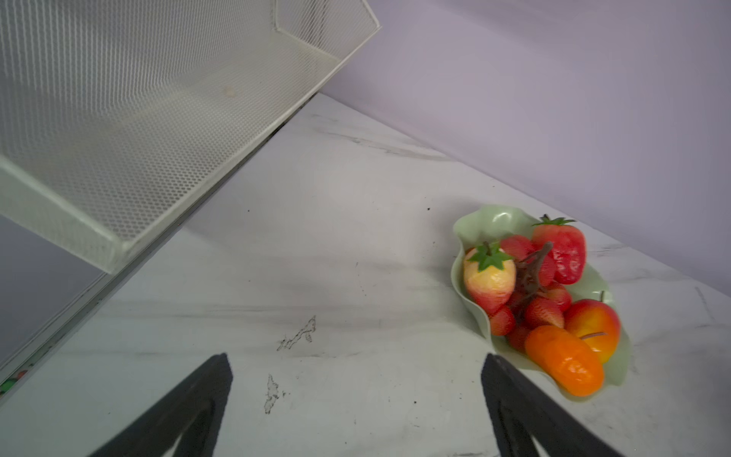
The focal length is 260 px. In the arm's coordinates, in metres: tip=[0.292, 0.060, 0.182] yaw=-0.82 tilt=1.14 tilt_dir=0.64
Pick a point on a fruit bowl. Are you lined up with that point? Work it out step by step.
Fruit bowl: at (493, 222)
Where the gripper would land if lowered vertically: (311, 413)
Offset right in the picture ≈ 0.236 m
Offset up in the picture ≈ 0.212 m
Picture right, in the arm's axes = (cos(yaw), sin(yaw)) = (cos(-0.82), sin(-0.82)) = (0.682, -0.731)
Picture up, in the arm's axes = (-sin(yaw), cos(yaw)) = (0.731, 0.682)
Move = offset right × picture right + offset up × picture up = 0.236 × (0.682, -0.731) + 0.212 × (0.731, 0.682) = (0.316, -0.028) m
Goal = tip + move = (0.292, 0.060) + (0.316, -0.028) = (0.608, 0.032) m
Length of the move = √(0.316² + (-0.028)²) = 0.317 m
Lined up (within 0.02 m)? 0.317 ≥ 0.02, so no
